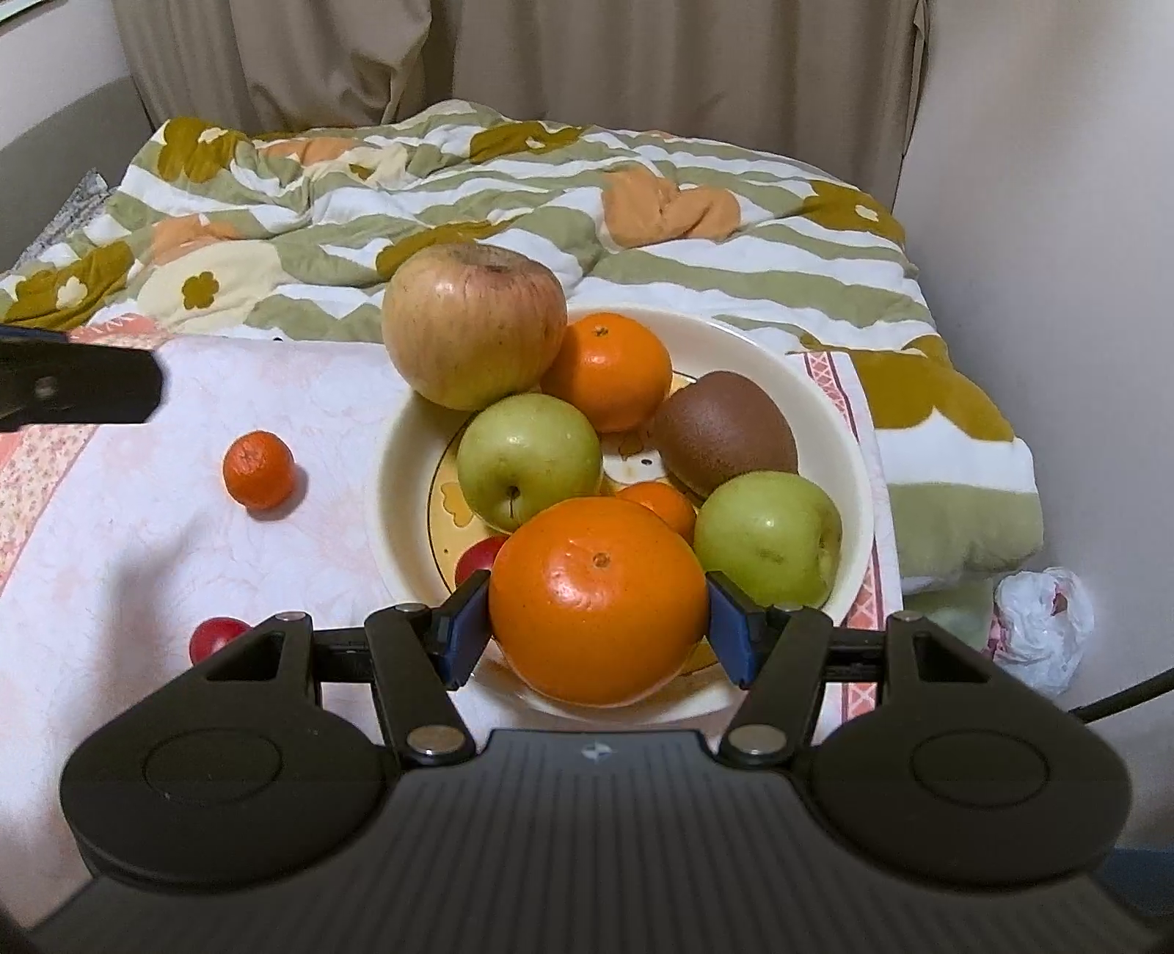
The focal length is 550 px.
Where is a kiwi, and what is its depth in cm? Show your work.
Pixel: (723, 432)
Opposite edges: (674, 477), (775, 403)
Apparent size = √((775 - 674)² + (477 - 403)²) = 125 px
Actual size ≈ 5.3 cm
Depth = focal length · actual size / apparent size = 550 · 5.3 / 125 = 23.3 cm
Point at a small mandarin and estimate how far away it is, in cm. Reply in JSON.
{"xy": [259, 469], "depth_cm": 21.5}
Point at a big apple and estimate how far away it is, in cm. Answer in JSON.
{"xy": [475, 326], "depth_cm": 18.8}
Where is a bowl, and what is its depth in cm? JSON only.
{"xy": [389, 498], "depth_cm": 20.3}
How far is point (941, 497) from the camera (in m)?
0.369
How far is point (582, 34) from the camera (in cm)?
101.9
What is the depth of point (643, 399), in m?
0.232
